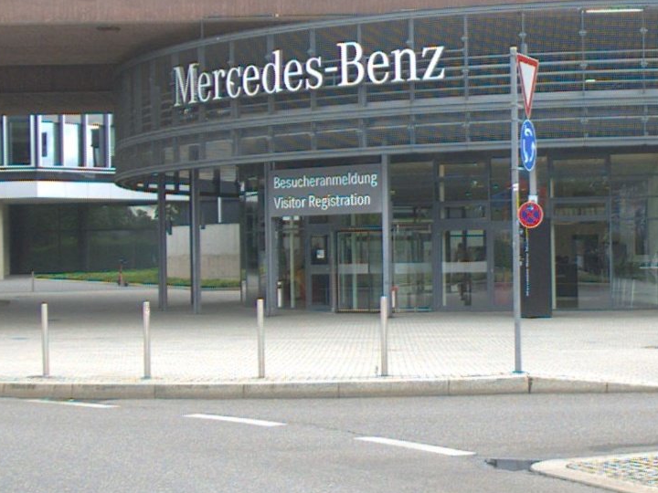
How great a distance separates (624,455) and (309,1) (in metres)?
30.1

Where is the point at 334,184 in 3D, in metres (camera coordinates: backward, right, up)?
(-38.76, 0.17, 1.55)

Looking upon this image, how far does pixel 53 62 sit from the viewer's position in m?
47.3

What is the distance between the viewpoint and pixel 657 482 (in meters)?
10.0

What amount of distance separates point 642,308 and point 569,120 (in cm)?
574

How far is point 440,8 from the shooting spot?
35556 mm

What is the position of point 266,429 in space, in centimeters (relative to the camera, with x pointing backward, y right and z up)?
(-1389, -58, -164)

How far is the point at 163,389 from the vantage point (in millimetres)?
17378

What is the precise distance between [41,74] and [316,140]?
2188 centimetres

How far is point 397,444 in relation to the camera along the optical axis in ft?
41.1

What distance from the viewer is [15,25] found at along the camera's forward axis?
41.0m

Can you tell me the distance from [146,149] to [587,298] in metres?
13.6

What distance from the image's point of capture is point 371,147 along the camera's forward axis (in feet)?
120

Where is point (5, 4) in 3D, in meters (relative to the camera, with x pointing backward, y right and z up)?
(-40.96, -8.79, 6.31)

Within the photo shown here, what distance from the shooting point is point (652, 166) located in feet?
131

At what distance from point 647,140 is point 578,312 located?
4695 mm

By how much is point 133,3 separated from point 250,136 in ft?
16.6

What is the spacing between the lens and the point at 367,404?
52.3 ft
